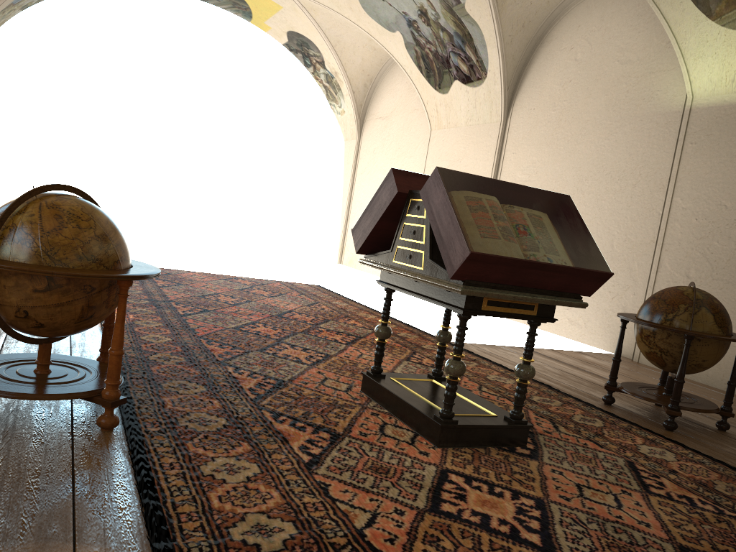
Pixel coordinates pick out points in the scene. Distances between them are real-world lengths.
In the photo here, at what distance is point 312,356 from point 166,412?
2.55 meters

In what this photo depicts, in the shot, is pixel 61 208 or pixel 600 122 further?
pixel 600 122

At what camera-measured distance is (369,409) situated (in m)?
5.16

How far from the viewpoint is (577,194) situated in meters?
11.9

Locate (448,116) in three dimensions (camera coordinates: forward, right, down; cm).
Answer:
(1593, 202, -430)

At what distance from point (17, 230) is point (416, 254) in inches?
104

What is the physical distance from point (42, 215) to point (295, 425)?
2110 millimetres

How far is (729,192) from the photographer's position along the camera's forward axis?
9.08 m

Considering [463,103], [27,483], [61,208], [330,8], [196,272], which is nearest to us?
[27,483]

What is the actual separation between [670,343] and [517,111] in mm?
8684

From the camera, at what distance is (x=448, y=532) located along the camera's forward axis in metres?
3.21

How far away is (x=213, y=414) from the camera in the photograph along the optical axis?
443 centimetres

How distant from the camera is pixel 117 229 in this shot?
4.02 m

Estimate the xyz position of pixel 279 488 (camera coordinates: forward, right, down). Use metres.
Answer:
(3.43, -0.48, 1.07)

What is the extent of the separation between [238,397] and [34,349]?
1927 mm

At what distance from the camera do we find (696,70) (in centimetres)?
961

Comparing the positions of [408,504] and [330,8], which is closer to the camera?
[408,504]

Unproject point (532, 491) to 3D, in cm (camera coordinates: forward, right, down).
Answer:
(396, 102, 126)

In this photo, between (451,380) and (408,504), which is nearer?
(408,504)

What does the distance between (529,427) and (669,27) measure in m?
7.81

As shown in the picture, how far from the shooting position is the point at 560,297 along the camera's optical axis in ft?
15.0

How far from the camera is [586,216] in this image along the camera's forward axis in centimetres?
1165

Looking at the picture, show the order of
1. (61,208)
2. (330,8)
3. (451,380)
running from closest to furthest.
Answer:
1. (61,208)
2. (451,380)
3. (330,8)
